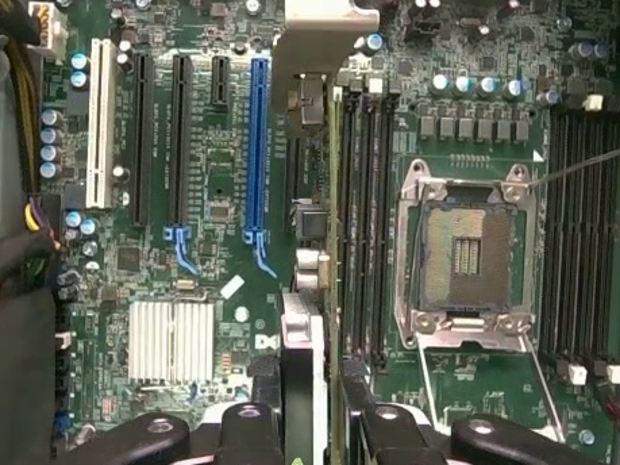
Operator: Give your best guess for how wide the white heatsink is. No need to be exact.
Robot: Approximately 45 mm
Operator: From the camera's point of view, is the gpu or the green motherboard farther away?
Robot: The green motherboard
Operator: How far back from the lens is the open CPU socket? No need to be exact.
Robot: Approximately 289 mm
